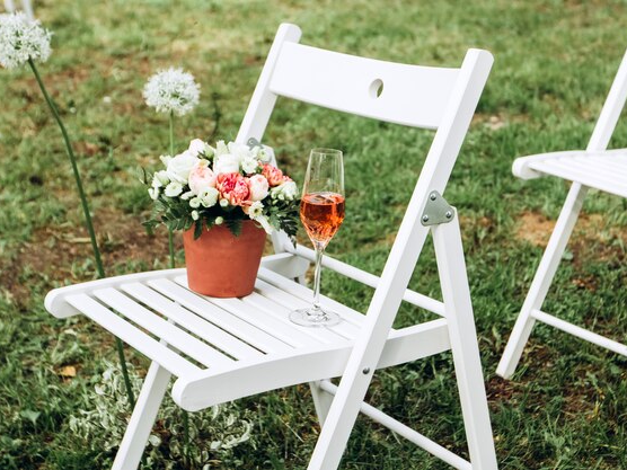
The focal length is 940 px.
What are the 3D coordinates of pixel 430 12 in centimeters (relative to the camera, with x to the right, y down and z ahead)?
(90, -171, 724)

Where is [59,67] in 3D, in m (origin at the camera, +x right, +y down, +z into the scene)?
(-1.66, -1.09, 6.16)

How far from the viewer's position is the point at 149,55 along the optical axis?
6.39m

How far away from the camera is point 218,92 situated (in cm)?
568

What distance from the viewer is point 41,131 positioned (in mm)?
5185

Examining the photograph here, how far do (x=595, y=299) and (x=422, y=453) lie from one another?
3.84ft

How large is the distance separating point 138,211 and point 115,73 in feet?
6.67

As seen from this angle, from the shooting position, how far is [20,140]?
200 inches

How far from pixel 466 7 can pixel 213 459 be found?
554 centimetres

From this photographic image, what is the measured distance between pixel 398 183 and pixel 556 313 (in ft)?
4.23

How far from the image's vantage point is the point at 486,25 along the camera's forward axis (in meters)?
6.88

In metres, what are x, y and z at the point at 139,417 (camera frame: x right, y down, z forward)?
(-0.42, 0.44, 2.26)

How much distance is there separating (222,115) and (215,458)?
9.96 ft

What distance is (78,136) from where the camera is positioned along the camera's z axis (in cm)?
506

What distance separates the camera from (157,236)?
414cm

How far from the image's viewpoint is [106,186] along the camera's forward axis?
4544 mm

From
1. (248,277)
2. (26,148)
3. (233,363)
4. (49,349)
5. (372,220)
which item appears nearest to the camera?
(233,363)

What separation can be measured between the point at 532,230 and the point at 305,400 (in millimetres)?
1588

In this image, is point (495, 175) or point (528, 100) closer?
point (495, 175)

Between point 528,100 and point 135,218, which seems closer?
point 135,218

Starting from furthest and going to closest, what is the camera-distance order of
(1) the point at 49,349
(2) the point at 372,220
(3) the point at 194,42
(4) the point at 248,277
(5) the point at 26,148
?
(3) the point at 194,42 → (5) the point at 26,148 → (2) the point at 372,220 → (1) the point at 49,349 → (4) the point at 248,277

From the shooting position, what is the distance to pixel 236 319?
2074 millimetres

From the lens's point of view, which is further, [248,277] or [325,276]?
[325,276]
